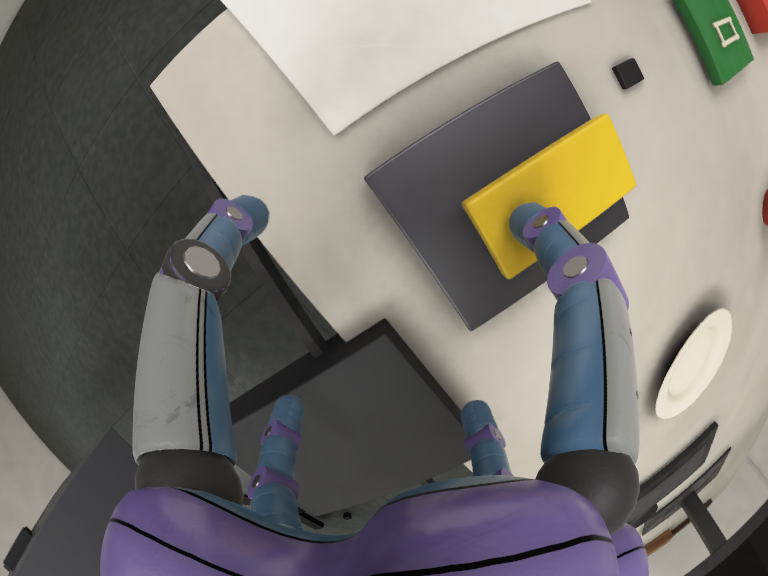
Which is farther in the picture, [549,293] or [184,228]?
[184,228]

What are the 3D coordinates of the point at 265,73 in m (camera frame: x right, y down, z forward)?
(-0.084, -0.152, 0.172)

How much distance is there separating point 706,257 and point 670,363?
148 mm

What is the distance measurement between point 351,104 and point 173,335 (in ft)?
0.60

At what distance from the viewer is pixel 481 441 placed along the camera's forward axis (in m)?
0.17

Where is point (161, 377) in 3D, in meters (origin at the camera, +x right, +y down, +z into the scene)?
(-0.046, 0.018, 0.051)

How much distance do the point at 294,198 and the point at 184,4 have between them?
50.38 inches

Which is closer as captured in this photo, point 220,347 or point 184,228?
point 220,347

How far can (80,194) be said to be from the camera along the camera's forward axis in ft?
2.85

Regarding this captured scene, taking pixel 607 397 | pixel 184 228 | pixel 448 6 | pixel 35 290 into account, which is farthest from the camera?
pixel 35 290

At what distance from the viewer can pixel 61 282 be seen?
1.01 m

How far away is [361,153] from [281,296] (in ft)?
0.42

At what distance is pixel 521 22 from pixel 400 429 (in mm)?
350

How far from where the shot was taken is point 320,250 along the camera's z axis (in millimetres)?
221

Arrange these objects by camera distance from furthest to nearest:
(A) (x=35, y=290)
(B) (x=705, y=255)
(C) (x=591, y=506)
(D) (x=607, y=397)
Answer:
(A) (x=35, y=290)
(B) (x=705, y=255)
(D) (x=607, y=397)
(C) (x=591, y=506)

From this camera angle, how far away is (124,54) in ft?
2.20

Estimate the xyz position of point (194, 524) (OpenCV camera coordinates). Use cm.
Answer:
(-2.8, 3.5, 3.0)

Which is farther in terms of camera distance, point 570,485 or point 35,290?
point 35,290

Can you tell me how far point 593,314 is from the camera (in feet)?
0.21

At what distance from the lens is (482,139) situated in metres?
0.17

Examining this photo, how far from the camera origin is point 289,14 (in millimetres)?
152

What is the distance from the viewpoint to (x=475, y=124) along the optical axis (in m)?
0.16

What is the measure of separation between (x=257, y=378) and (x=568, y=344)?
132.5cm
